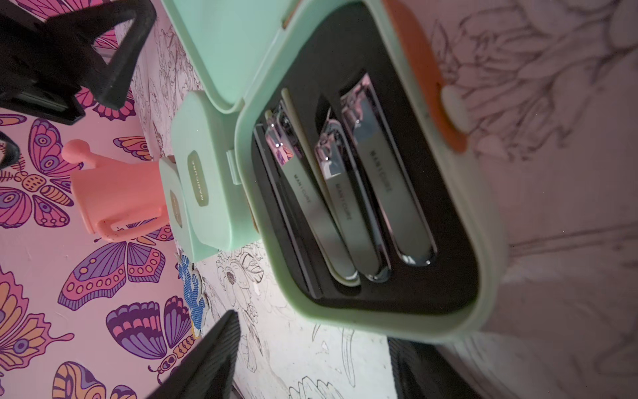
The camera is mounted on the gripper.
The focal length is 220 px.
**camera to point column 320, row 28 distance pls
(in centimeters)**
7.6 cm, roughly.

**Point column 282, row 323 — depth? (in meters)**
Looks like 0.181 m.

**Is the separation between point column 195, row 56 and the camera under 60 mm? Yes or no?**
No

